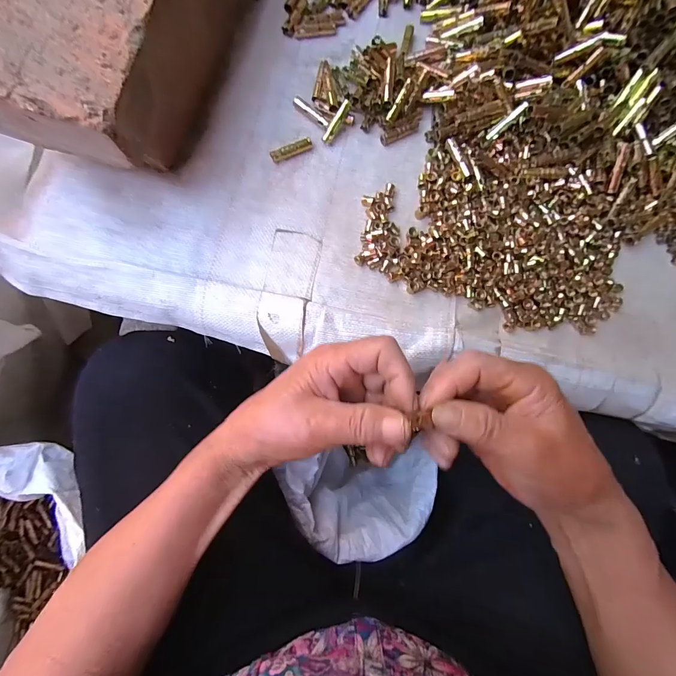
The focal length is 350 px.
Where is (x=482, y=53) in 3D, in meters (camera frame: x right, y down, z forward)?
(0.132, -0.259, 0.319)

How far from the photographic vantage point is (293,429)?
20.5 centimetres

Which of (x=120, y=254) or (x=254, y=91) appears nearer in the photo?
(x=120, y=254)

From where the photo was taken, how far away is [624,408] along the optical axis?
0.320 meters

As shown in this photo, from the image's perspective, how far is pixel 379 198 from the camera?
319 millimetres

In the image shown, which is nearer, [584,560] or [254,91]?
[584,560]

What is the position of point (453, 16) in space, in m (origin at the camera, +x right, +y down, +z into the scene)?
(0.112, -0.311, 0.339)

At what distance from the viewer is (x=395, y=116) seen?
1.062ft

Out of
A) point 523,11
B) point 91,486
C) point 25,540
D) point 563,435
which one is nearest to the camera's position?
point 563,435

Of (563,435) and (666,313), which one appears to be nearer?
(563,435)

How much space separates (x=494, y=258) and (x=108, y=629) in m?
0.385

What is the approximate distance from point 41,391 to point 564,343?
66.8 centimetres

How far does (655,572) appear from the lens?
211 mm

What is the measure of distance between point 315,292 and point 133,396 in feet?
0.569

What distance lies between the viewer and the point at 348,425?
20.2cm

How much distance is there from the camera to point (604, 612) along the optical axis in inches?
8.89

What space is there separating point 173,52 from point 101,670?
0.410m

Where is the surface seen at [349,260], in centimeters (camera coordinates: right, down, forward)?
(1.1, -6.9, 31.5)

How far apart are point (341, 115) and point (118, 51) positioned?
0.577 ft

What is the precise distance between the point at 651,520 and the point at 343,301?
1.605 feet

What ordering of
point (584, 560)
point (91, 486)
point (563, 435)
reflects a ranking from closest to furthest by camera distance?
1. point (563, 435)
2. point (584, 560)
3. point (91, 486)

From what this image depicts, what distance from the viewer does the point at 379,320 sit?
0.306 metres

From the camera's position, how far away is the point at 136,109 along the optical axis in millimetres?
232
